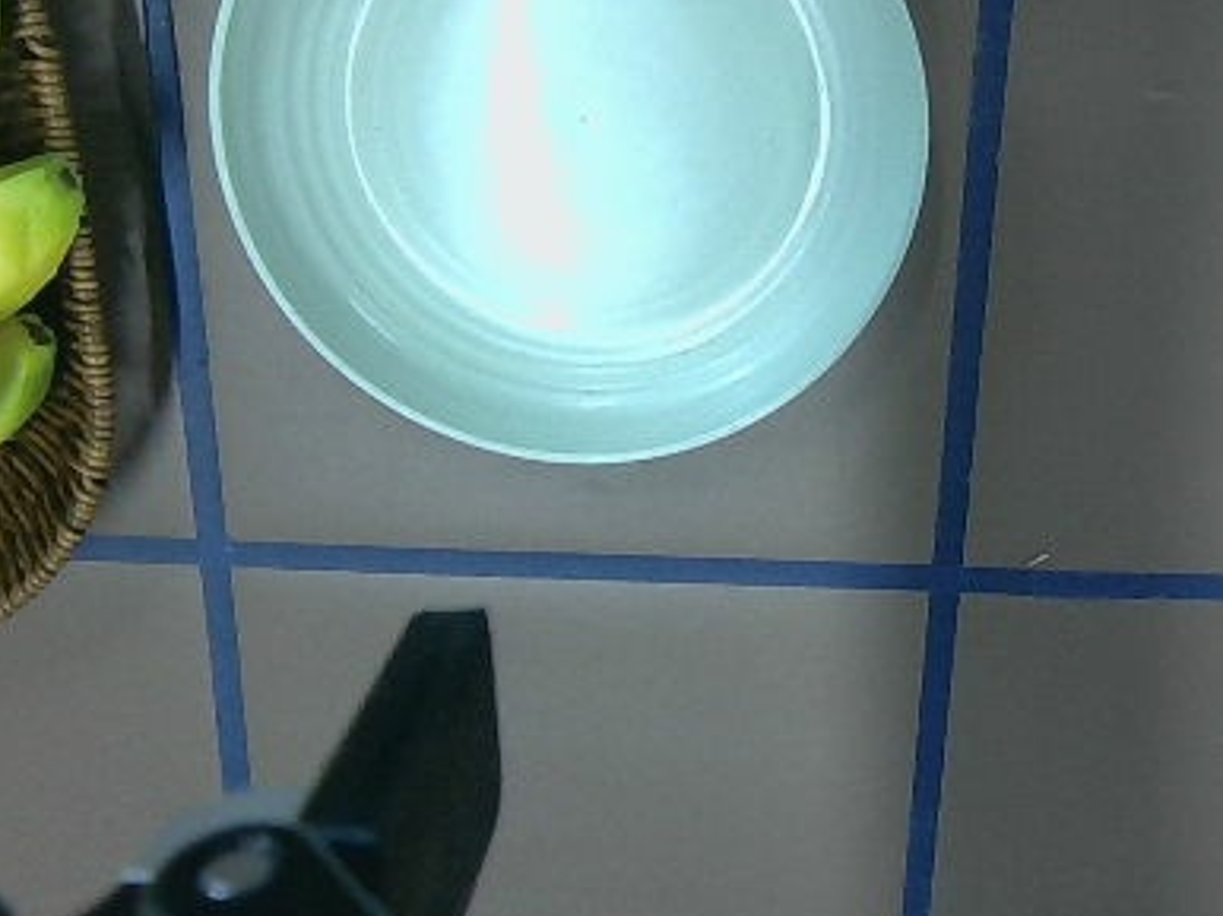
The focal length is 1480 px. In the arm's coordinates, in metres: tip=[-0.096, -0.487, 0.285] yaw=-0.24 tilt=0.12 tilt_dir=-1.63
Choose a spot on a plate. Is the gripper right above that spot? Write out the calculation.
Plate: at (568, 87)
Spot straight below the gripper: (870, 108)
Offset right in the picture ~ -0.086 m
Offset up in the picture ~ 0.006 m
Picture right, in the arm's axes = (cos(yaw), sin(yaw)) = (cos(-0.24), sin(-0.24)) = (0.971, -0.238)
Picture up, in the arm's axes = (-sin(yaw), cos(yaw)) = (0.238, 0.971)
Move = offset right * picture right + offset up * picture up = -0.086 * (0.971, -0.238) + 0.006 * (0.238, 0.971) = (-0.082, 0.026) m
Target = tip + move = (-0.096, -0.487) + (-0.082, 0.026) = (-0.178, -0.461) m
Length of the move = sqrt((-0.082)**2 + 0.026**2) = 0.086 m
Lined up (within 0.02 m)? 0.086 >= 0.02, so no
